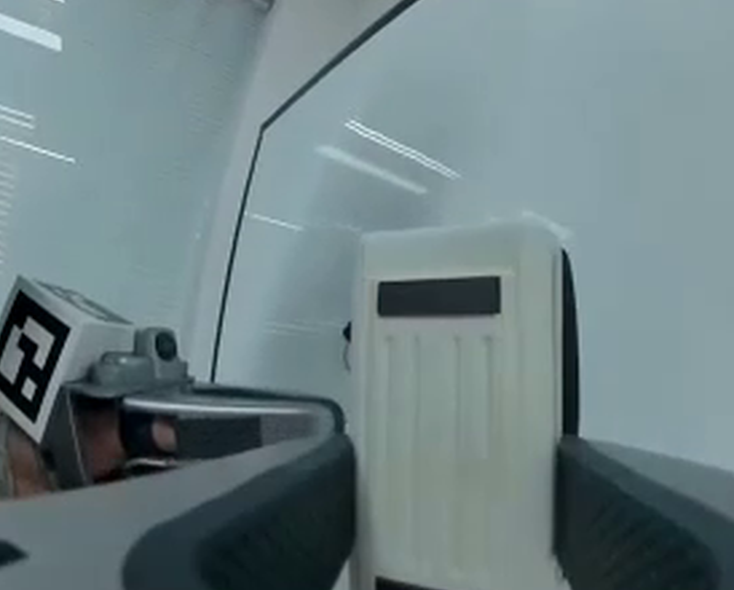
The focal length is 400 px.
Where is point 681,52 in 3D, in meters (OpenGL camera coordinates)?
(0.179, 0.140, -0.164)

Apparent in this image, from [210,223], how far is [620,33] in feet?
3.742

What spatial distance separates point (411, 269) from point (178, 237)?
1173mm

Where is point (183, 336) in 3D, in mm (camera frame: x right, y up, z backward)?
(-508, -119, -1118)

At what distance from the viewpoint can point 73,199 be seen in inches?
38.18

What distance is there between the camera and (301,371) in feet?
1.591

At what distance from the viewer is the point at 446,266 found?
0.098 metres

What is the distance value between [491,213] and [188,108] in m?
1.158

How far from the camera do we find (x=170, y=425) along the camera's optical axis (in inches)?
7.59

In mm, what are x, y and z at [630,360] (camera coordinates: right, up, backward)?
(135, -38, -182)

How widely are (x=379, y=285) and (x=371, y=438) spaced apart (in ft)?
0.127

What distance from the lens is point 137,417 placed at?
19.6cm

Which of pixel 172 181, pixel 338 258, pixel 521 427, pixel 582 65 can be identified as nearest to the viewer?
pixel 521 427

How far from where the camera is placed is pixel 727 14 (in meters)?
0.139

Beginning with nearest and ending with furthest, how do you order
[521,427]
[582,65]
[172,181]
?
[521,427] → [582,65] → [172,181]

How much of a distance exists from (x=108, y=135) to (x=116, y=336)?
1.062m

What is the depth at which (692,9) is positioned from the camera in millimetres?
156

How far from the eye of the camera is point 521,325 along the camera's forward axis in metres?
0.090

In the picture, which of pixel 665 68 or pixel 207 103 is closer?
pixel 665 68

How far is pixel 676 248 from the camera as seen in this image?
0.167 m

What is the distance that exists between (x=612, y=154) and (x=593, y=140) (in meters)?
0.018

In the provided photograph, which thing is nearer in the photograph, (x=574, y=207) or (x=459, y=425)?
(x=459, y=425)
